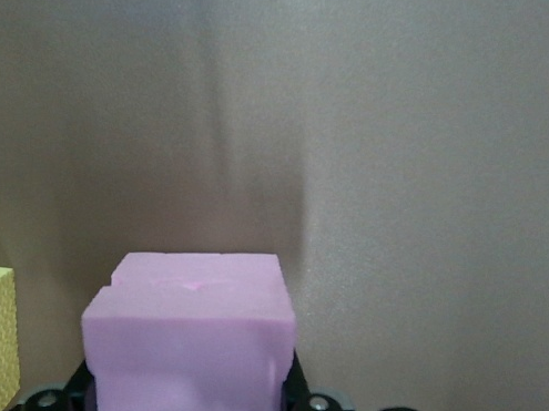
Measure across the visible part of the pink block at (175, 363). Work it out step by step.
Physical size ≈ 5.9 cm
Edge pixels: (88, 363), (290, 363)
Size in pixels = 290 - 88 = 202 px
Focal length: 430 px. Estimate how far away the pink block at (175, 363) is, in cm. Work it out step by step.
Depth = focal length × physical size / size in pixels = 430 × 5.9 / 202 = 12.6 cm
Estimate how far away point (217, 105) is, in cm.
16.8
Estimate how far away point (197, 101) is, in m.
0.17
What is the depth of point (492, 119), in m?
0.17
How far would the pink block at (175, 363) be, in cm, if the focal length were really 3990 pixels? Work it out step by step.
Depth = focal length × physical size / size in pixels = 3990 × 5.9 / 202 = 116.5 cm
